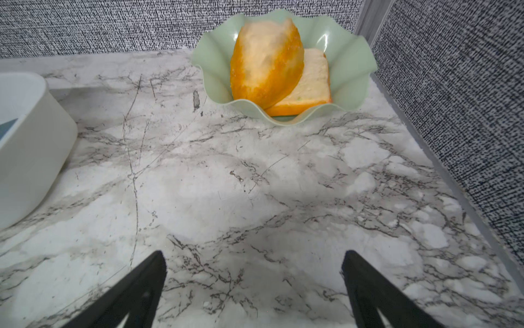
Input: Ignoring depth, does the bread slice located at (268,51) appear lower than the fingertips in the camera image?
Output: No.
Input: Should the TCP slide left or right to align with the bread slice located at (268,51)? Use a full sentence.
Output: Relative to my fingers, the bread slice located at (268,51) is on my right.
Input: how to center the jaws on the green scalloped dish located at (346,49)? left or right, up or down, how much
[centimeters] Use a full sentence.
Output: Before approaching the green scalloped dish, the arm must first move 12.1 cm to the right and 10.0 cm up.
